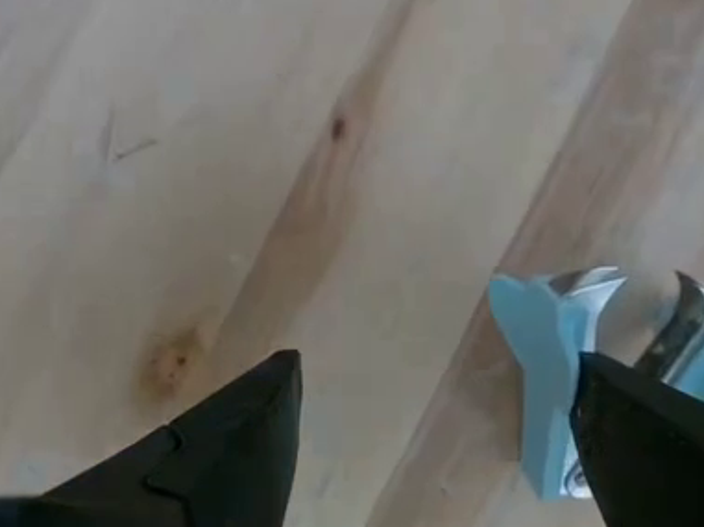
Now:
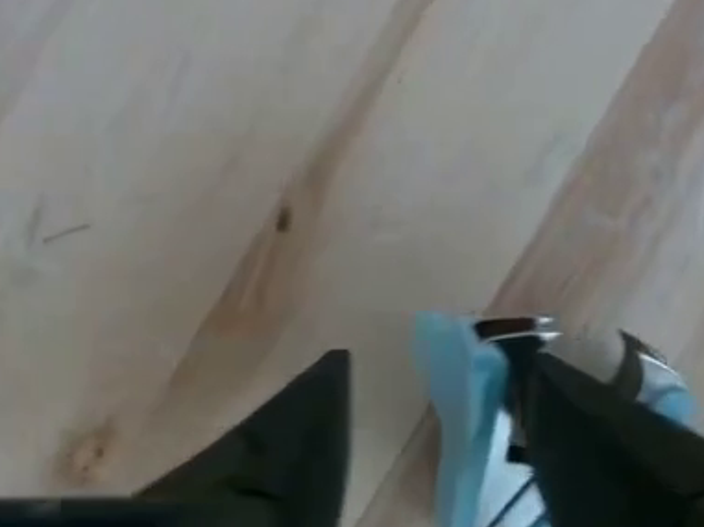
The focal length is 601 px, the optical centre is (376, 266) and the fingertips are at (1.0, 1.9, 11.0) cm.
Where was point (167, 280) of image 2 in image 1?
[232, 191]
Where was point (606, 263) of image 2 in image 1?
[633, 158]
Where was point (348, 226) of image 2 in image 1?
[398, 132]
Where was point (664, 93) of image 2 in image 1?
[673, 0]
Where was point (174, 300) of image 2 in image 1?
[241, 210]
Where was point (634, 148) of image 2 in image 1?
[650, 50]
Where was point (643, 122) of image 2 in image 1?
[656, 27]
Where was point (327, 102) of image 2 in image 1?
[370, 17]
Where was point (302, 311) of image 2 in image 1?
[359, 219]
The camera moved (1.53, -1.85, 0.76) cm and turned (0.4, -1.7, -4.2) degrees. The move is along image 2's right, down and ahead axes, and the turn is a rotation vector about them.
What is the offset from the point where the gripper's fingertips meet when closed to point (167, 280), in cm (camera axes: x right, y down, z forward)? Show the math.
Match in image 1: (232, 191)
Lens distortion: small
With the camera's turn undone = (232, 191) rotated by (-0.4, 1.7, 4.2) degrees = (256, 186)
Shift in y = 186 - 280 = -94 px
Pixels from centre = 186 - 266 = -80 px
Depth = (focal length * move down - pixels from centre * move ahead) / shift = (601 * (-1.85) - (-80) * 0.76) / (-94) = (-1111.85 - (-60.8)) / (-94) = -1051.05 / (-94) = 11.2 cm
Right of the camera = (x - centre x) * depth / focal length = (167 - 376) * 11.2 / 601 = -3.9 cm
Down from the camera = (y - centre y) * depth / focal length = (280 - 266) * 11.2 / 601 = 0.3 cm
Offset = (right, down, depth) - fingertips = (-3.9, 0.3, 11.2) - (1.0, 1.9, 11.0) = (-4.9, -1.6, 0.2) cm
Between the fingers? maybe
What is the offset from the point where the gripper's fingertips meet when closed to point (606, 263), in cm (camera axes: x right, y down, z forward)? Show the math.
Match in image 1: (633, 158)
Lens distortion: small
With the camera's turn undone = (633, 158) rotated by (-0.4, 1.7, 4.2) degrees = (661, 181)
Shift in y = 181 - 263 = -82 px
Pixels from centre = 181 - 266 = -85 px
Depth = (focal length * move down - pixels from centre * move ahead) / shift = (601 * (-1.85) - (-85) * 0.76) / (-82) = (-1111.85 - (-64.6)) / (-82) = -1047.25 / (-82) = 12.8 cm
Right of the camera = (x - centre x) * depth / focal length = (606 - 376) * 12.8 / 601 = 4.9 cm
Down from the camera = (y - centre y) * depth / focal length = (263 - 266) * 12.8 / 601 = -0.1 cm
Offset = (right, down, depth) - fingertips = (4.9, -0.1, 12.8) - (1.0, 1.9, 11.0) = (3.9, -2.0, 1.8) cm
Between the fingers? no
